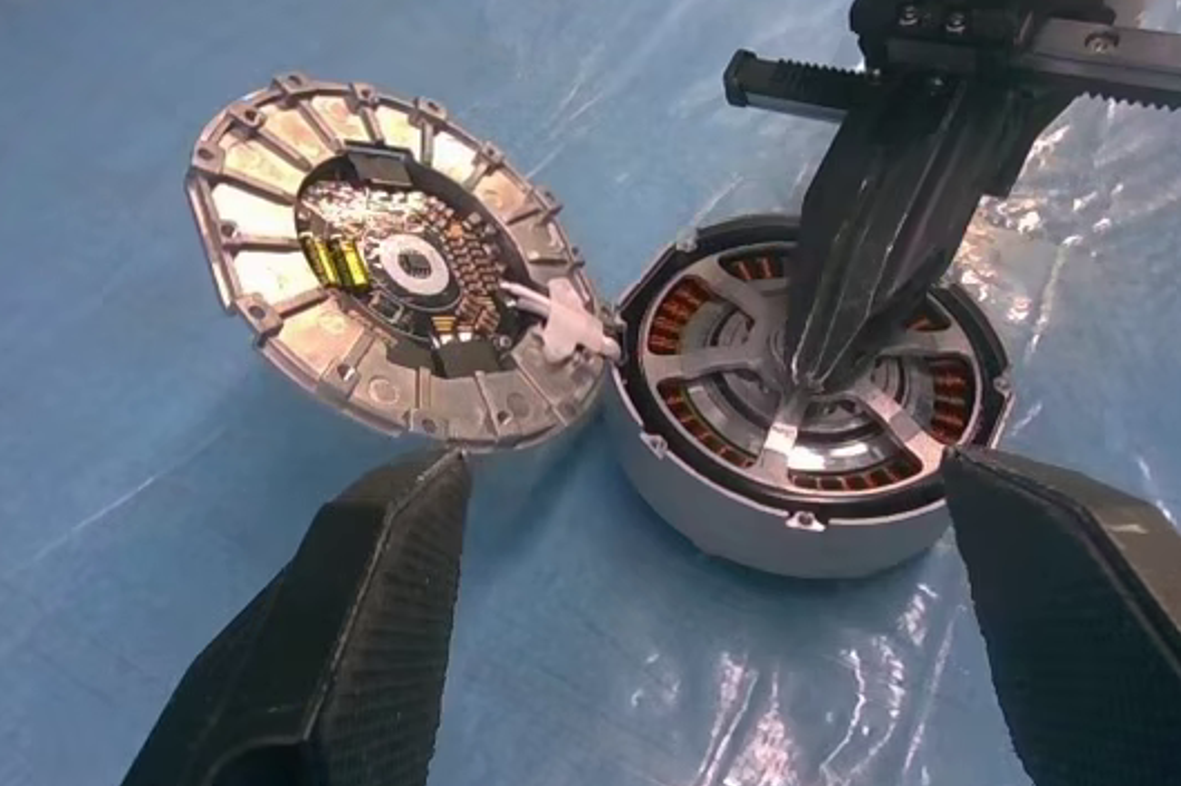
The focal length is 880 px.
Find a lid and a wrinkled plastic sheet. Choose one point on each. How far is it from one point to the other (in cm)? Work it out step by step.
Lid: pixel (398, 269), depth ≈ 17.7 cm
Wrinkled plastic sheet: pixel (686, 737), depth ≈ 18.6 cm
Offset across the image ≈ 11.4 cm
Depth offset = 18.6 − 17.7 = 0.9 cm
Straight-line distance = √(offset across the image² + depth offset²) = √(11.4² + 0.9²) = 11.4 cm
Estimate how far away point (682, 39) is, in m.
0.37
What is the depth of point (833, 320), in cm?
17.6
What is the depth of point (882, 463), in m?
0.19
